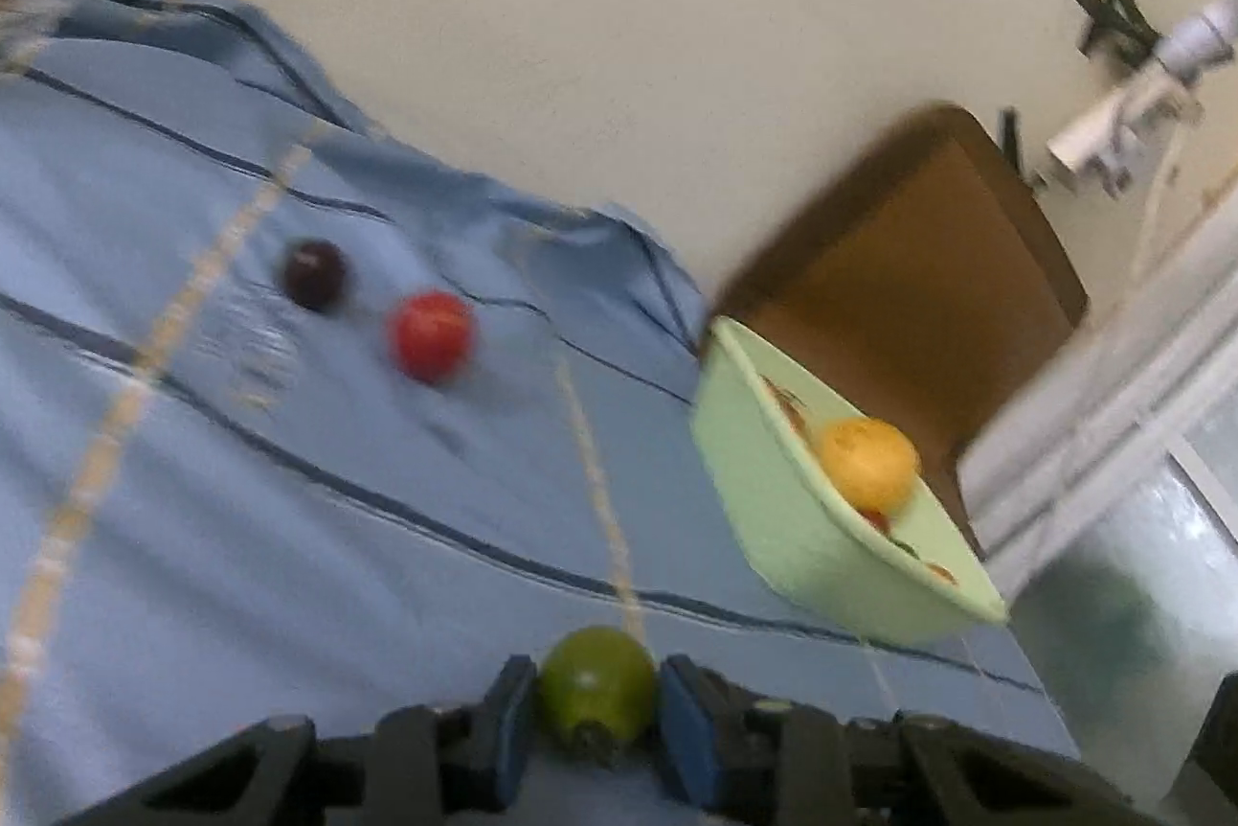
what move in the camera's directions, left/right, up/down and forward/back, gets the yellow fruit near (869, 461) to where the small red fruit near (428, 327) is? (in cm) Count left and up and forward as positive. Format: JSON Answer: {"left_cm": 19.9, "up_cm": 3.1, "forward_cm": -16.1}
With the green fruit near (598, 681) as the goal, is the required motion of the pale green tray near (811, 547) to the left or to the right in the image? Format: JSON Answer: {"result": "left"}
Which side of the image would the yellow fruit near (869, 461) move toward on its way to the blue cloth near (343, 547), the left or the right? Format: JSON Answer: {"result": "left"}
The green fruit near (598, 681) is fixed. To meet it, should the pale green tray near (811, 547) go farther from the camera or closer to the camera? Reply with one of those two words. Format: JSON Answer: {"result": "closer"}
